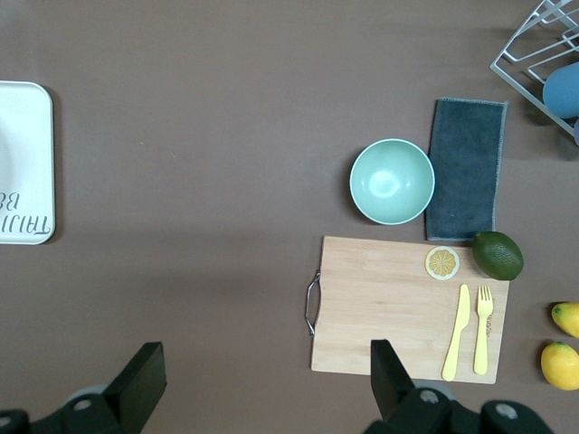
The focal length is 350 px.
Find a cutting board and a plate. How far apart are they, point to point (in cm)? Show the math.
Cutting board: at (378, 293), depth ≈ 59.2 cm
Plate: at (27, 145), depth ≈ 57.1 cm
Difference across the image ≈ 63.3 cm
Depth difference = 59.2 - 57.1 = 2.1 cm
Total distance = √(difference across the image² + depth difference²) = √(63.3² + 2.1²) = 63.3 cm
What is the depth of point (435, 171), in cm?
58.4
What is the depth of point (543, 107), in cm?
56.6
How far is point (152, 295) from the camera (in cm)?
59.7
